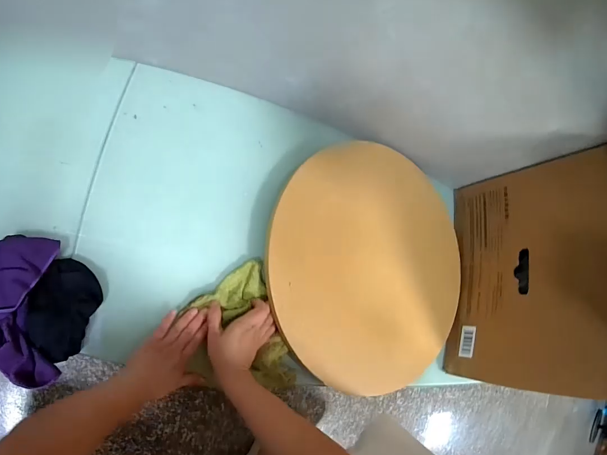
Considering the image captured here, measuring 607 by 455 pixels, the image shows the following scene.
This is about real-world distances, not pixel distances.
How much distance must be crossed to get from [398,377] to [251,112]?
1.889 feet

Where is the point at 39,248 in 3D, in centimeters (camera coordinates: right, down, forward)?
(-36.2, 2.0, 37.4)

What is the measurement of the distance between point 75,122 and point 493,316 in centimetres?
88.0

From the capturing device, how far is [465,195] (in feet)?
2.62

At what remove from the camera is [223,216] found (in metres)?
0.54

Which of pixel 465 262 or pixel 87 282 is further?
pixel 465 262

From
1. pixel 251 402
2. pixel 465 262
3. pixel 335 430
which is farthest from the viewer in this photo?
pixel 465 262

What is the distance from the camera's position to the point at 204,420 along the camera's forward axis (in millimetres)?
540

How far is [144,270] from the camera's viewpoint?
46.4cm

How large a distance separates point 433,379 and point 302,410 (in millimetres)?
282

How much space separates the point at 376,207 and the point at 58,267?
53.4cm

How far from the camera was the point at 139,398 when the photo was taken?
348 mm

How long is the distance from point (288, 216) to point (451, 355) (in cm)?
50.8

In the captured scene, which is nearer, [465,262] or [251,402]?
[251,402]

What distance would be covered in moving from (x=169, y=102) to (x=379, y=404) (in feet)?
2.54

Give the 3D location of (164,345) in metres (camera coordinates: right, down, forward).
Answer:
(-0.190, 0.162, 0.428)

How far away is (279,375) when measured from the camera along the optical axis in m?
0.52

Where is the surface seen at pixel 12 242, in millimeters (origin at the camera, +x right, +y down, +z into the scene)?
(-401, 11, 353)

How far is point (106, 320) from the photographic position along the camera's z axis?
16.89 inches

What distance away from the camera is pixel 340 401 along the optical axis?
0.68m

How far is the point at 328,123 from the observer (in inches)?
26.40

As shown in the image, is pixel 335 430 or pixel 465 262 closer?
pixel 335 430

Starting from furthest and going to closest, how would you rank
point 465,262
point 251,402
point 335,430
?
point 465,262, point 335,430, point 251,402
